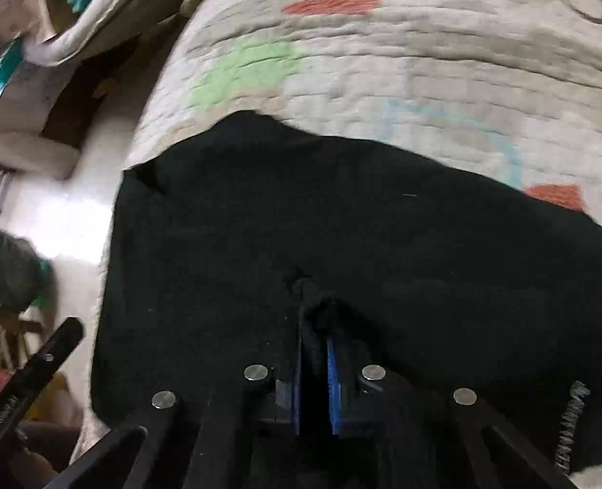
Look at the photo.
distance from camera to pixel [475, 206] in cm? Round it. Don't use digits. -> Twelve centimetres.
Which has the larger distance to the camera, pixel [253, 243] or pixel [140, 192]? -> Pixel [140, 192].
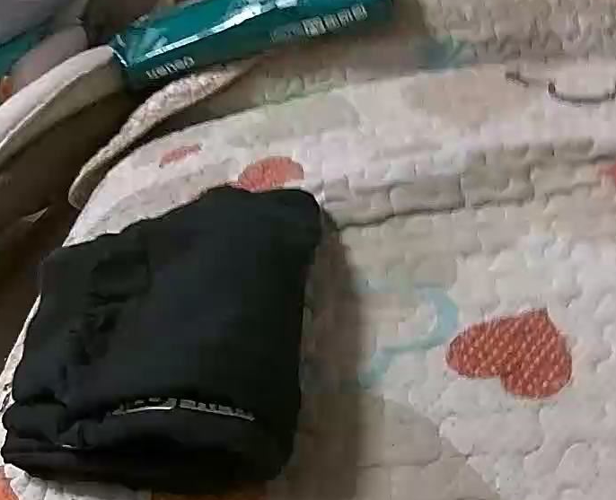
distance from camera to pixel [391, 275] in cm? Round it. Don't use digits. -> Thirty-three centimetres.
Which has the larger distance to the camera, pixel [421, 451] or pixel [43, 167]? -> Pixel [43, 167].
